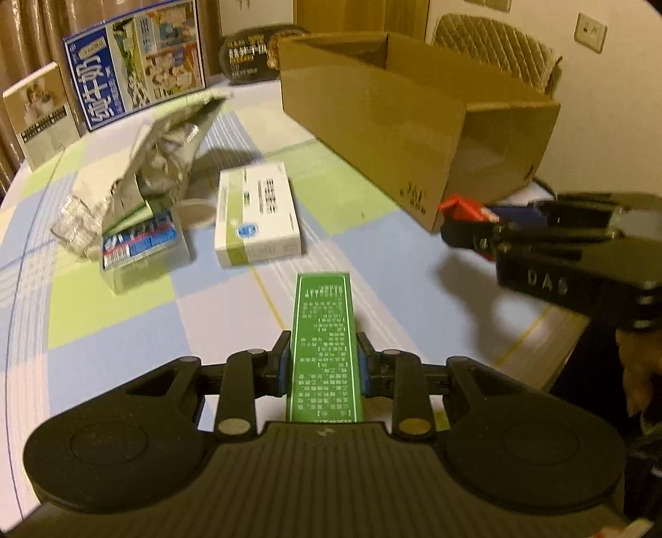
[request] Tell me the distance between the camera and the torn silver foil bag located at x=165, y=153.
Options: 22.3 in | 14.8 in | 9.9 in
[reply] 9.9 in
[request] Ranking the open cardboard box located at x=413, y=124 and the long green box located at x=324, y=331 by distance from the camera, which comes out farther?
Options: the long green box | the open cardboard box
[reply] the open cardboard box
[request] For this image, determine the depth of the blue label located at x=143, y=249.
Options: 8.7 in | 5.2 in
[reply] 8.7 in
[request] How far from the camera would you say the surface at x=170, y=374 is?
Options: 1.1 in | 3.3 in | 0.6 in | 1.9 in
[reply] 3.3 in
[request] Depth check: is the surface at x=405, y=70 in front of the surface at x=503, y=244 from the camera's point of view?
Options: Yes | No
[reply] No
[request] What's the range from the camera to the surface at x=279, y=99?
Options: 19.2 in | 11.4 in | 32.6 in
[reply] 19.2 in
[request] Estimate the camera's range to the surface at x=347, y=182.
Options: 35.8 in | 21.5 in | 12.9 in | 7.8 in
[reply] 12.9 in
